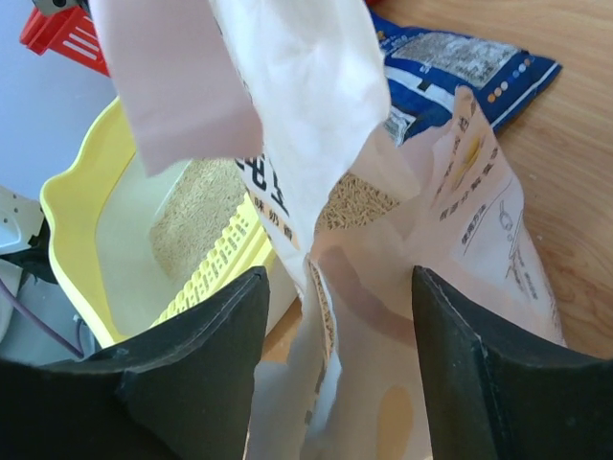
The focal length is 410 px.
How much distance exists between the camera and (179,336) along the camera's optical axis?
3.38 inches

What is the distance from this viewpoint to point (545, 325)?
179mm

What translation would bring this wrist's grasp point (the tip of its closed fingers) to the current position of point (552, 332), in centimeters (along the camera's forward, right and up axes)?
(3.8, 11.2, -3.2)

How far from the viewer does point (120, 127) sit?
544 millimetres

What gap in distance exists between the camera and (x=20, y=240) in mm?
523

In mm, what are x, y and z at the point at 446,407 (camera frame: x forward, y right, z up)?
(95, 33, -42)

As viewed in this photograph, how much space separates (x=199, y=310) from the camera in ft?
0.34

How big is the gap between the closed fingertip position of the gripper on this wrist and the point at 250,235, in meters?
0.18

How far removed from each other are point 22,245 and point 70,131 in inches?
14.54

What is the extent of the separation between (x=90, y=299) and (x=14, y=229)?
7.16 inches

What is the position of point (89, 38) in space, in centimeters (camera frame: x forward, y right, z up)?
(50.9, -25.9, 22.9)

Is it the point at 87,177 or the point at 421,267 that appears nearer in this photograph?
the point at 421,267

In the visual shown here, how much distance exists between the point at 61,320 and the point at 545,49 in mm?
794

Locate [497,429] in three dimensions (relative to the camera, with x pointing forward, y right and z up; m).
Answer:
(0.064, 0.031, -0.032)

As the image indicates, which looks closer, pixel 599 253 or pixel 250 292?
pixel 250 292

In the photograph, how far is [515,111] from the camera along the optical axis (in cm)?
30.2

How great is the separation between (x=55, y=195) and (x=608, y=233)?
0.56 m

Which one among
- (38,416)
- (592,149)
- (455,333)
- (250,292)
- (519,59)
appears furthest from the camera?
(519,59)

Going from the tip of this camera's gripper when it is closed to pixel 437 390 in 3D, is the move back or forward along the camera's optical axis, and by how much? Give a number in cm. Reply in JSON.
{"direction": "back", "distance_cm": 4.4}

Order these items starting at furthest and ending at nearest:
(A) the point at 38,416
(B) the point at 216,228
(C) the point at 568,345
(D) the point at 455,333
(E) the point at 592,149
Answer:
(B) the point at 216,228
(E) the point at 592,149
(C) the point at 568,345
(D) the point at 455,333
(A) the point at 38,416

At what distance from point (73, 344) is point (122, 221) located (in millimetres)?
225

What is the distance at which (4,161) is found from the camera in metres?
0.80

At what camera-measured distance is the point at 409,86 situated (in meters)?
0.32

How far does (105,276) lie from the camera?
491mm

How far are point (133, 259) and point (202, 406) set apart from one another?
53.9cm

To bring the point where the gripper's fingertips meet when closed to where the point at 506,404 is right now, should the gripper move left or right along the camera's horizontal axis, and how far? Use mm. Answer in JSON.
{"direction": "right", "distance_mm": 24}

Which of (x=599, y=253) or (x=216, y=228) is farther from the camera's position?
(x=216, y=228)
